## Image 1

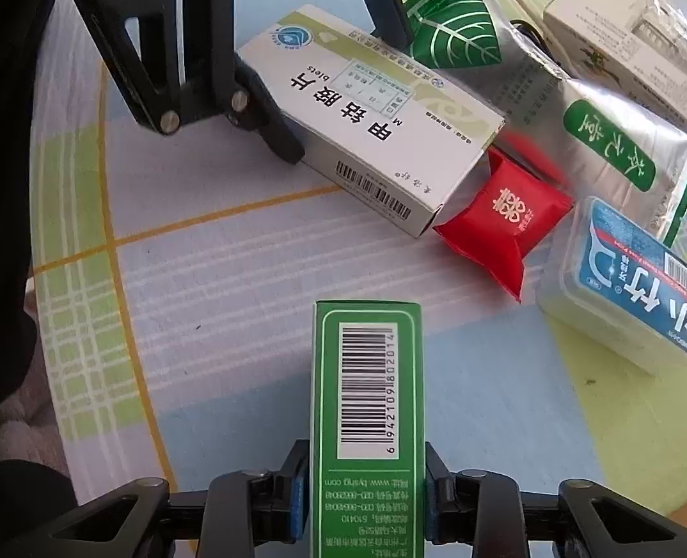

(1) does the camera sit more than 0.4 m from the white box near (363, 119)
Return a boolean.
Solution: False
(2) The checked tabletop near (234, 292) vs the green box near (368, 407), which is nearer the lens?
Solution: The green box.
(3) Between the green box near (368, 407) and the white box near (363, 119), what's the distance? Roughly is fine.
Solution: 0.13 m.
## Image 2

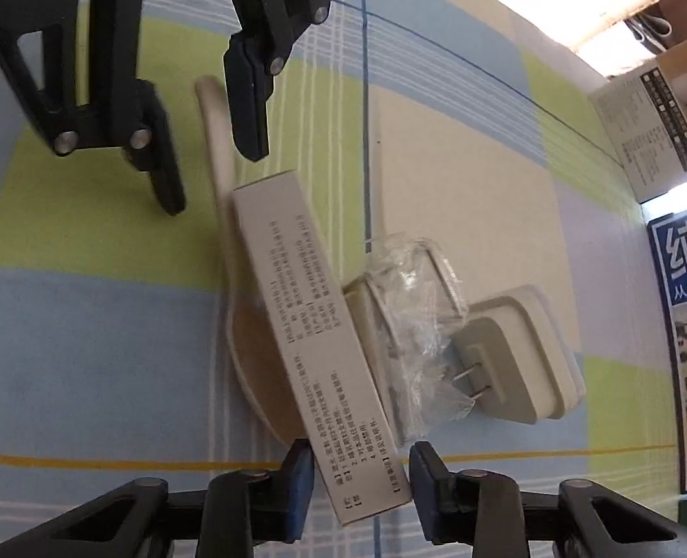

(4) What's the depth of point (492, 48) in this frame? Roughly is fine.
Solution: 0.37 m.
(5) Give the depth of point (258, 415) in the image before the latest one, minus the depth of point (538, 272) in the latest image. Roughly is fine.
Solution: -0.13 m.
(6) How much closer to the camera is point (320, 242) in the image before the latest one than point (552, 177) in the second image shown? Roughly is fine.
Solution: 0.15 m.
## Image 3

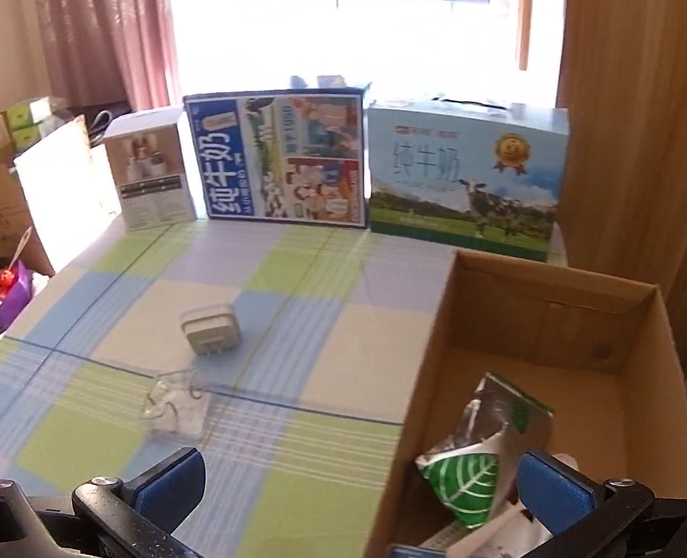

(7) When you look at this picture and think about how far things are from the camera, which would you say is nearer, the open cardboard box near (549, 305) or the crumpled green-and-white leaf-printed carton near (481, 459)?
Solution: The crumpled green-and-white leaf-printed carton.
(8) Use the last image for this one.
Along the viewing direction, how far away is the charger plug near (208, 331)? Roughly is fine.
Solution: 0.51 m.
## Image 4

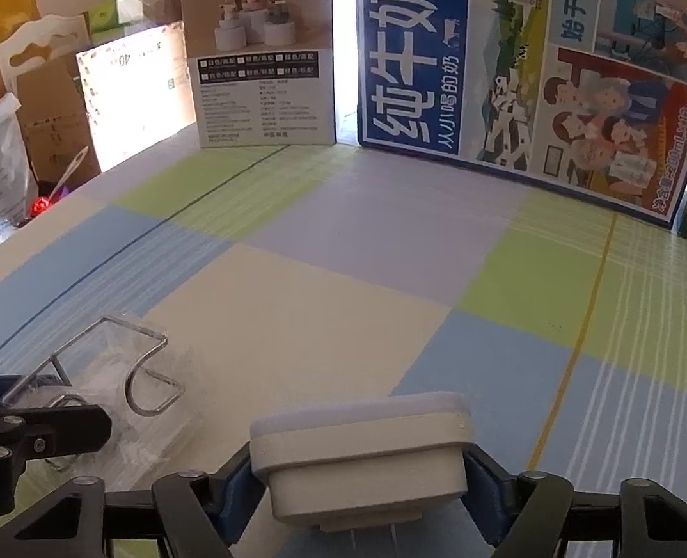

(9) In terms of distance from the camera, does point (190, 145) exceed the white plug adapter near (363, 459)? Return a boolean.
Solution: True
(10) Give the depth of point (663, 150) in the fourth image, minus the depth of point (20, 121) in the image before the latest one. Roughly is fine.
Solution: -1.03 m.
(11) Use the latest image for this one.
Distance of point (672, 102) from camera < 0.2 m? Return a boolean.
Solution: False
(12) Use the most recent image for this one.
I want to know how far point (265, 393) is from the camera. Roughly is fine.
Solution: 0.20 m.
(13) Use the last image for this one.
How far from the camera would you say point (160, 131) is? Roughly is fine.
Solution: 1.12 m.
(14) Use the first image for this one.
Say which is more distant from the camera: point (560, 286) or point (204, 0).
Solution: Point (560, 286).
